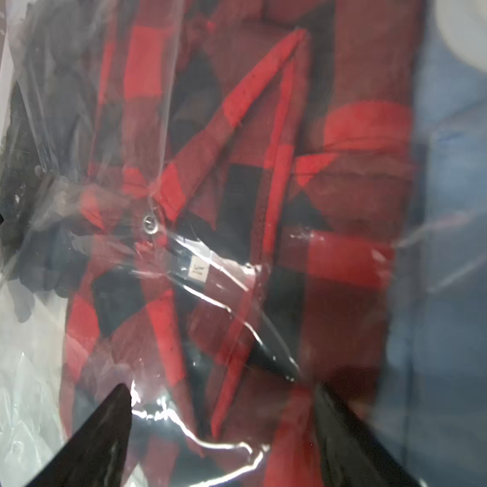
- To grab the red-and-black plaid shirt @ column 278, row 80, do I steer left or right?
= right
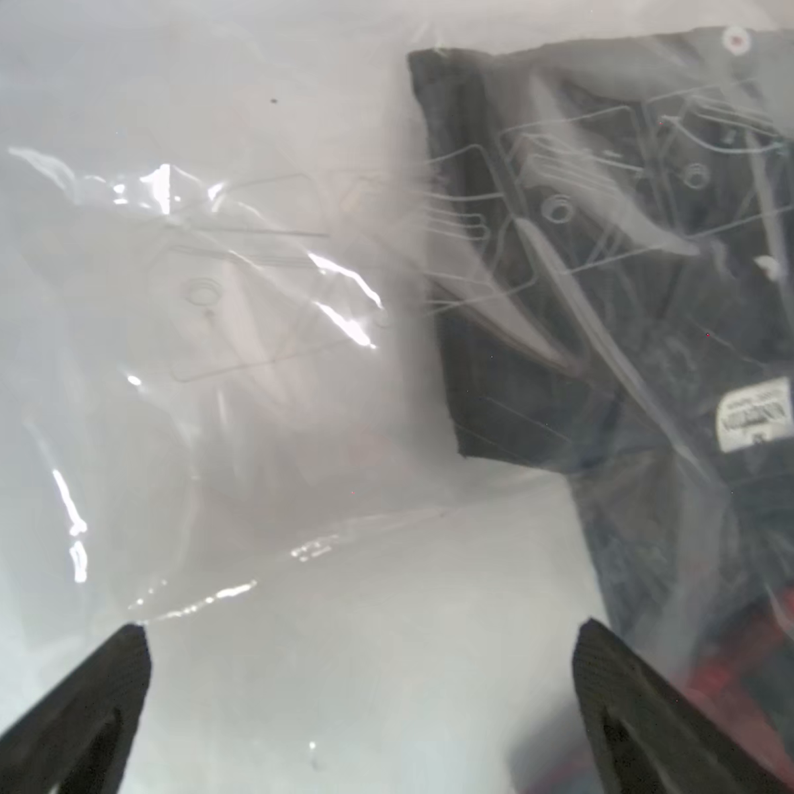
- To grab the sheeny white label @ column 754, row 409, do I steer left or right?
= right
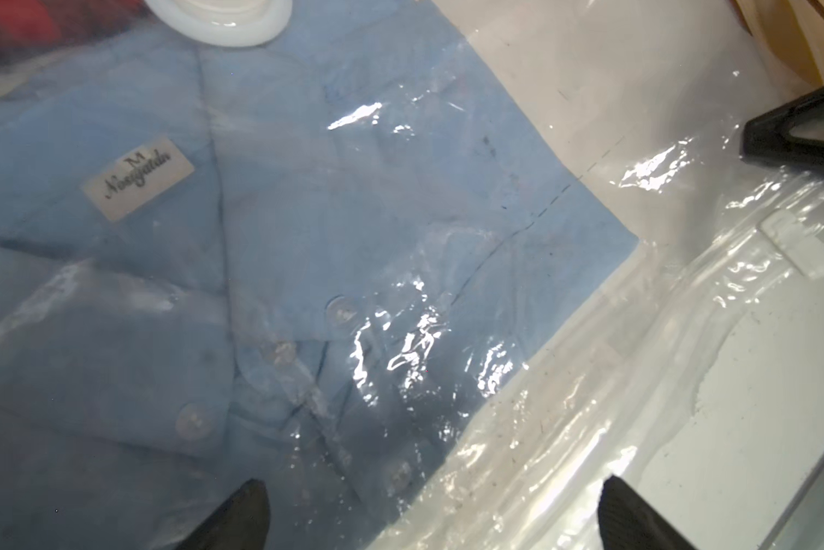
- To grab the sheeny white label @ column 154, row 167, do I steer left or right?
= left
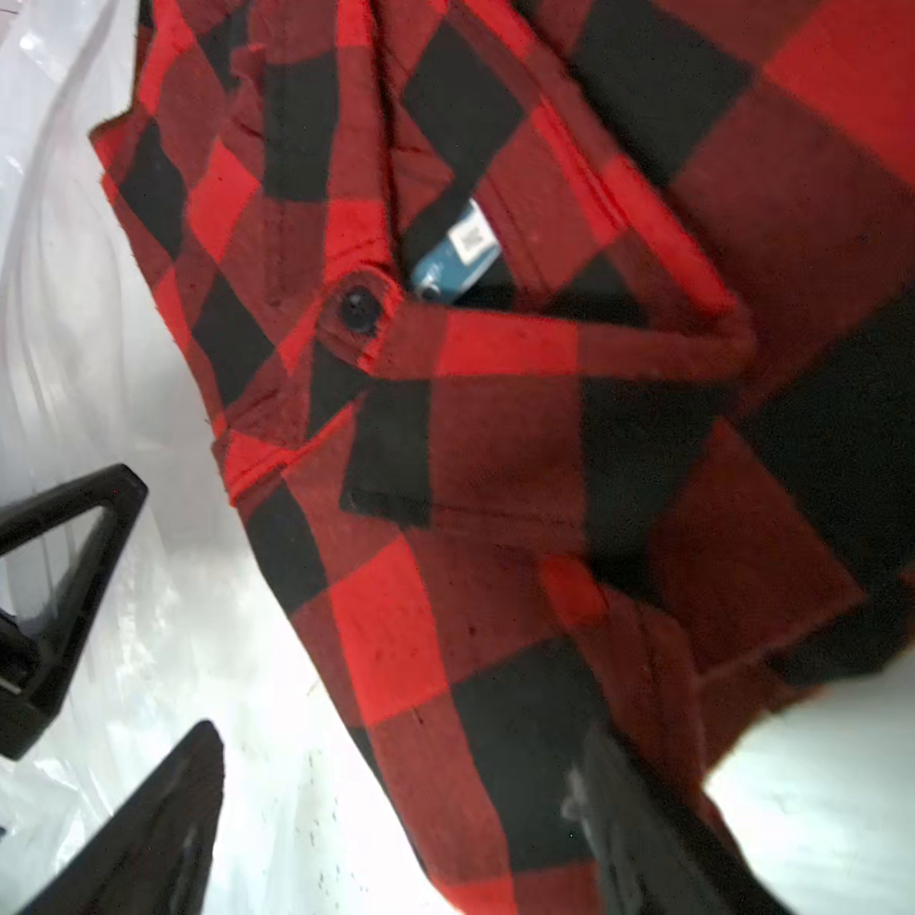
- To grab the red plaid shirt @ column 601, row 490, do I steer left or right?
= right
